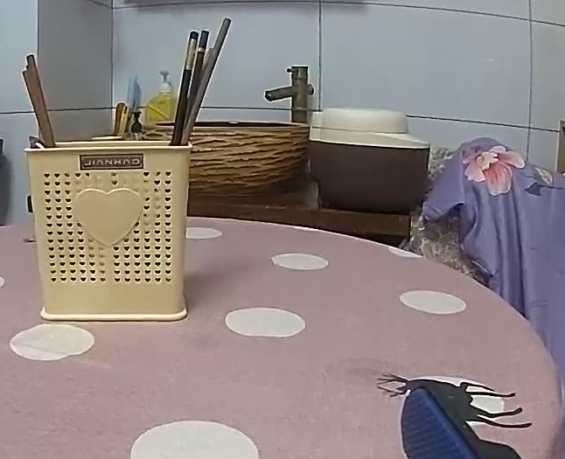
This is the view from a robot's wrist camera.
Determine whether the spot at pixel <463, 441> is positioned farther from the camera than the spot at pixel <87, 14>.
No
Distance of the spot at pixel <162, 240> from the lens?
About 45.2 centimetres
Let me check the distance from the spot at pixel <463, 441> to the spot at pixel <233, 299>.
About 45.3 centimetres
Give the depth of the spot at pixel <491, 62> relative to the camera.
About 134.9 centimetres
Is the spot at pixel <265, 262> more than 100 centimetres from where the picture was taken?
No
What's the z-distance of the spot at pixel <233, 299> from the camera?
About 53.3 centimetres
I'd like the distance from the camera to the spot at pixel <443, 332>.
About 47.1 centimetres
